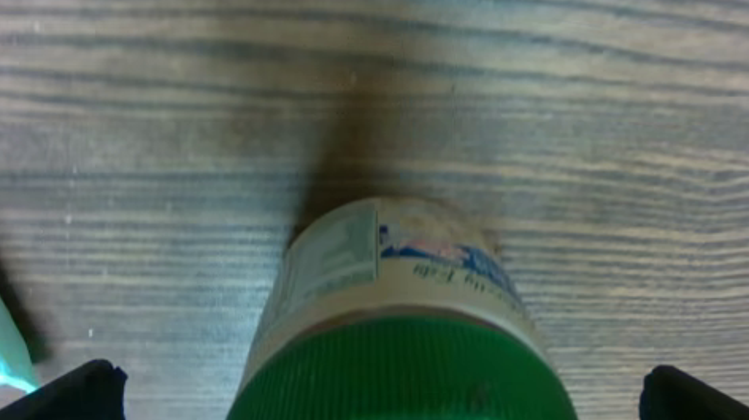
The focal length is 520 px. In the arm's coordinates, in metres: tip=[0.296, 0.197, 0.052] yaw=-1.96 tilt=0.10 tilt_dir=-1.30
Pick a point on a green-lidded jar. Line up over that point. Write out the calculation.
Green-lidded jar: pixel (402, 393)
Spot straight below the gripper: (379, 249)
Error right in the image ≈ 0.000 m
Error up in the image ≈ 0.016 m (measured in the arm's xy plane; from this camera angle, the point appears below the landing spot)
Image right, in the arm's axes = (cos(yaw), sin(yaw)) = (cos(-1.96), sin(-1.96)) = (-0.379, -0.925)
Image up, in the arm's axes = (-sin(yaw), cos(yaw)) = (0.925, -0.379)
Move = error right × image right + error up × image up = 0.000 × (-0.379, -0.925) + 0.016 × (0.925, -0.379) = (0.015, -0.006) m
New position = tip + move = (0.296, 0.197) + (0.015, -0.006) = (0.311, 0.191) m
Distance to move = √(0.015² + (-0.006)²) = 0.016 m
Lined up before moving (within 0.02 m)? 0.016 < 0.02, so yes
